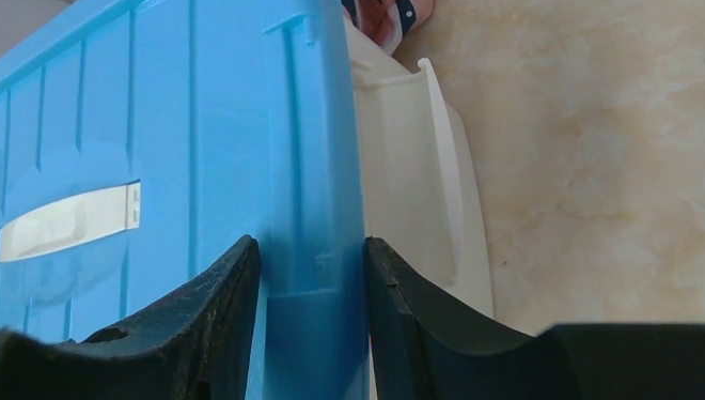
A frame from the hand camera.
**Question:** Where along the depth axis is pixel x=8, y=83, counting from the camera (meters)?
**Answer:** 0.267

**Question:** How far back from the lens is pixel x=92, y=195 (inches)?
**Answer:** 8.0

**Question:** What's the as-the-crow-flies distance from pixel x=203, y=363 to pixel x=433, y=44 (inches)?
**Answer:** 12.3

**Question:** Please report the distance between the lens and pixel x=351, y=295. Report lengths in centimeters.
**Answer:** 13.0

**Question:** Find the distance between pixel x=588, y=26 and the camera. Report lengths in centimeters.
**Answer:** 27.5

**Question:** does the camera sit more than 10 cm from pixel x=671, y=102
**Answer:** Yes.

